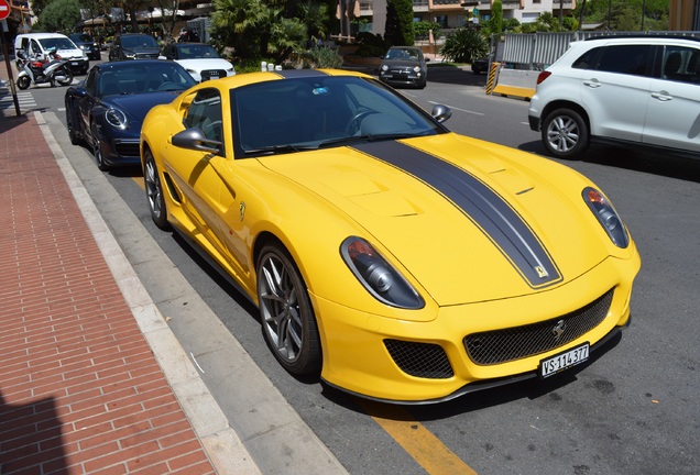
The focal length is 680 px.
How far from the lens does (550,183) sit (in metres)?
4.23

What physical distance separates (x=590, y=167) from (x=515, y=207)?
6.13 m

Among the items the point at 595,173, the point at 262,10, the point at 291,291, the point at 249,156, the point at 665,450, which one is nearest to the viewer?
the point at 665,450

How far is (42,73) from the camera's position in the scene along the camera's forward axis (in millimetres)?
25812

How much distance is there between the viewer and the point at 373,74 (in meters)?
36.5

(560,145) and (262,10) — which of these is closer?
(560,145)

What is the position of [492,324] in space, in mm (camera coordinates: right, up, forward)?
(657, -403, 3115)

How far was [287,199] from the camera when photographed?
383 cm

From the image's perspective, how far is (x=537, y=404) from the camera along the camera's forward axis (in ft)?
11.6

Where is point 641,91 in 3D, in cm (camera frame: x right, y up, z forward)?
(377, 189, 875)

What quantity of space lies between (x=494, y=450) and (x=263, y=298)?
63.3 inches

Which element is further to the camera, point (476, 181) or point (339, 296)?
point (476, 181)

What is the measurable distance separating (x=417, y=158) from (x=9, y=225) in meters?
4.87

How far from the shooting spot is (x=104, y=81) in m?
10.3

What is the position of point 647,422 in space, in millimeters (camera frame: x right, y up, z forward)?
(1484, -925, 3371)

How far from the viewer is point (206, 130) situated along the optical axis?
5.22m

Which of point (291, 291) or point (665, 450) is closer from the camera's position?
point (665, 450)

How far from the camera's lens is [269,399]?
12.2ft

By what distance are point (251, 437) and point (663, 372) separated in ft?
7.63

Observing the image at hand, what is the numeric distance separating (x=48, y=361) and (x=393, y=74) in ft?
72.5

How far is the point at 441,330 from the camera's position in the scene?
308 cm

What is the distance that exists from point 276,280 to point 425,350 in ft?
3.52

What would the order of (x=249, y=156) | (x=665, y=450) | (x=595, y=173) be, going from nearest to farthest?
1. (x=665, y=450)
2. (x=249, y=156)
3. (x=595, y=173)
